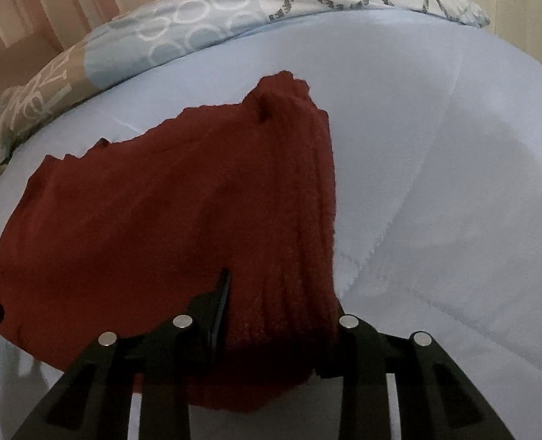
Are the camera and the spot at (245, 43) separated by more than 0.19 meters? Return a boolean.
True
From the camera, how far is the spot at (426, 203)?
16.2 centimeters.
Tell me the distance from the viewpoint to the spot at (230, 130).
19.7 centimeters.
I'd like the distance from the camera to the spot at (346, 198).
17.8 centimeters.
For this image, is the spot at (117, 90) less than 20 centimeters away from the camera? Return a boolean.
False
